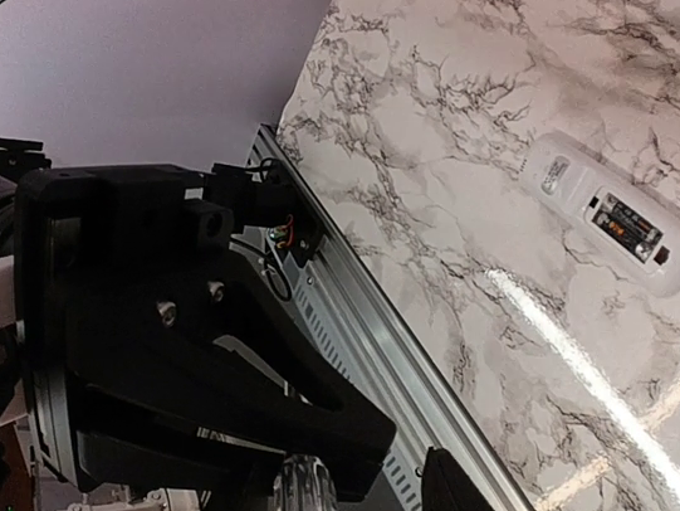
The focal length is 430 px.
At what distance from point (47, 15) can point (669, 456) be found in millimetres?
859

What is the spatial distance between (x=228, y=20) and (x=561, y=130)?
0.544 meters

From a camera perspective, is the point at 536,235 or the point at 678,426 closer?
the point at 678,426

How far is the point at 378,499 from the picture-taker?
0.407 metres

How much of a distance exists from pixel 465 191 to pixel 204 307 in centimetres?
28.5

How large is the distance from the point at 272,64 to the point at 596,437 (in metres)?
0.685

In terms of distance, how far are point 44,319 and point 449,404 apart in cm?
32.7

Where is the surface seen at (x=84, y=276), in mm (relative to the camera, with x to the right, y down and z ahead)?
(-64, 5, 96)

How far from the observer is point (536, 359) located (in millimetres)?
284

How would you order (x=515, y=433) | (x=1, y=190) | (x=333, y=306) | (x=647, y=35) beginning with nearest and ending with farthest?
(x=1, y=190)
(x=647, y=35)
(x=515, y=433)
(x=333, y=306)

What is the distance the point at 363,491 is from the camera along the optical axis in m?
0.100

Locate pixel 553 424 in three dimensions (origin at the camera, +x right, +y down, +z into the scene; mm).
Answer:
(151, 119, 264)

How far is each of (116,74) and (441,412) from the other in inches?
26.21

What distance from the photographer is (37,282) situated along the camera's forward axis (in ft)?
0.296

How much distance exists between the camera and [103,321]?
8.3cm

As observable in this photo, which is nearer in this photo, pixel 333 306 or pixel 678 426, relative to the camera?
pixel 678 426

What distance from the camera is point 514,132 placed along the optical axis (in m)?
0.314

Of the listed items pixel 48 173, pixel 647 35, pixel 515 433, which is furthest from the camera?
pixel 515 433

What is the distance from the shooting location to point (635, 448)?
210 millimetres

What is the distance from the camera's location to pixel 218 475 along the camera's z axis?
0.309 feet

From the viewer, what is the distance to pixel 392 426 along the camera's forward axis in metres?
0.106

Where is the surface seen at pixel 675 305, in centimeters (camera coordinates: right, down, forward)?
(20.0, 2.9, 20.3)

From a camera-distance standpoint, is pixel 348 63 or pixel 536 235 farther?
pixel 348 63
